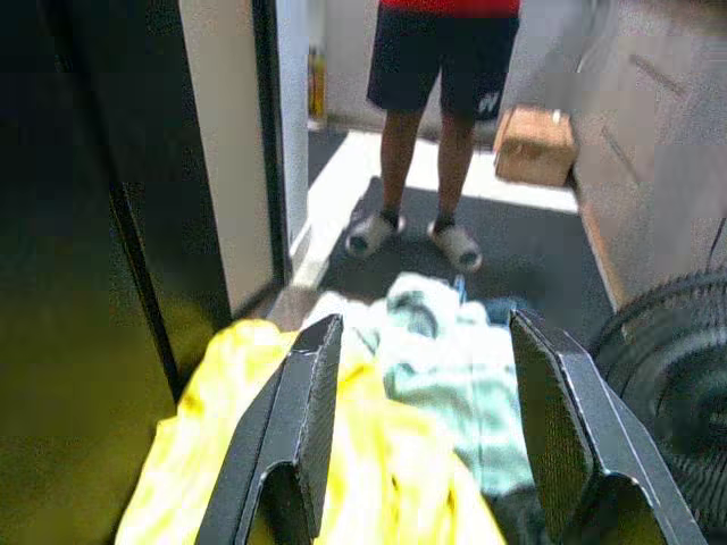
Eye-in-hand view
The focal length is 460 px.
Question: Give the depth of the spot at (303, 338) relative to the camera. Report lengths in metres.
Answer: 0.096 metres

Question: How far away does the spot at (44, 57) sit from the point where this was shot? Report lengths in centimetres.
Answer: 21.0 centimetres

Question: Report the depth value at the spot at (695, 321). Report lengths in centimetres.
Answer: 51.1 centimetres

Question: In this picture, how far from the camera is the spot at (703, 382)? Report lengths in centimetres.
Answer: 52.0 centimetres

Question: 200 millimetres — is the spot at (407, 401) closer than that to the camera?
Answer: no

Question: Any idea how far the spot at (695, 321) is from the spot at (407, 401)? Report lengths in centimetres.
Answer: 39.9 centimetres

